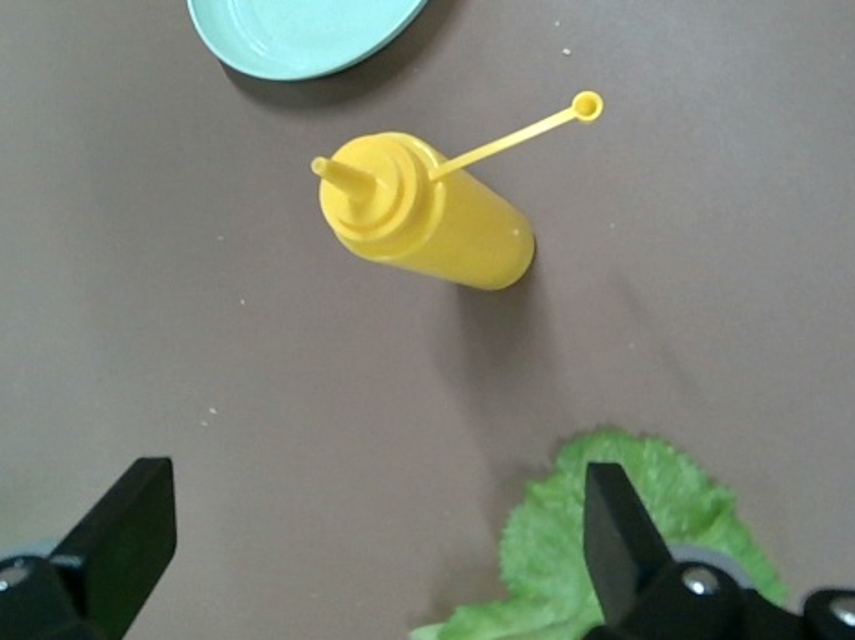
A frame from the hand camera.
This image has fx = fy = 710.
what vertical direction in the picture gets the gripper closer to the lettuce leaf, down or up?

down

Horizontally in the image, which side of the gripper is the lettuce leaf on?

right

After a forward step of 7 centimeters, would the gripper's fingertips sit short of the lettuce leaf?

yes

